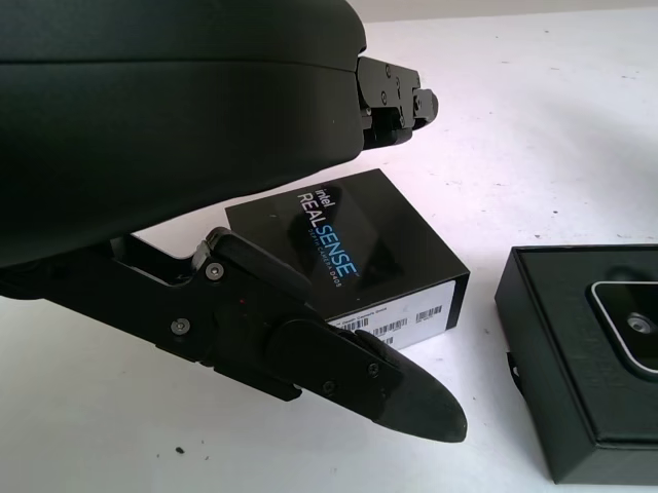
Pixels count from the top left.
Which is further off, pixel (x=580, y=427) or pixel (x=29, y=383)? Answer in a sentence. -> Pixel (x=29, y=383) is deeper.
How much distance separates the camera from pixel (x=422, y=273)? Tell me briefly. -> Close to 6.5 inches.
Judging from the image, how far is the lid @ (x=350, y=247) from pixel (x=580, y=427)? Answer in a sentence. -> My estimate is 4.1 inches.
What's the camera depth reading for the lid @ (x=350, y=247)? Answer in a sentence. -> It's about 6.9 inches away.
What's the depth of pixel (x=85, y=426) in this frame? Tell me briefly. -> Estimated at 6.6 inches.
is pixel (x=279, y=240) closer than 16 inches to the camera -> yes
